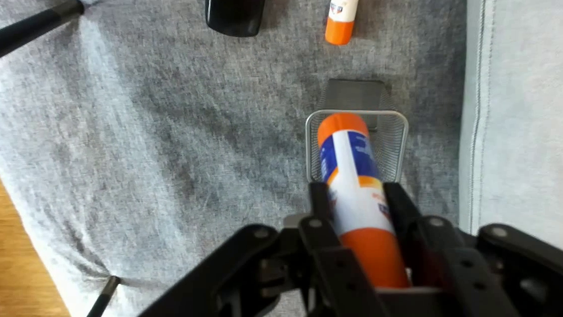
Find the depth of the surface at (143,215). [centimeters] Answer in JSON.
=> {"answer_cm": 56.9}
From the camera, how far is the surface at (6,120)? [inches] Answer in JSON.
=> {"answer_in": 21.0}
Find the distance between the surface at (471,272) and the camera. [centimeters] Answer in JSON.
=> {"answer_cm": 9.2}
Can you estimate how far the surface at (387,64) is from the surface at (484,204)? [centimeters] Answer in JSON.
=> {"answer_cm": 18.4}
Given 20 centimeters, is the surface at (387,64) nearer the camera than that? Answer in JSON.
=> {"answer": false}
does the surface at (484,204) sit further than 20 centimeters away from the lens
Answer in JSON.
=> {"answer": true}
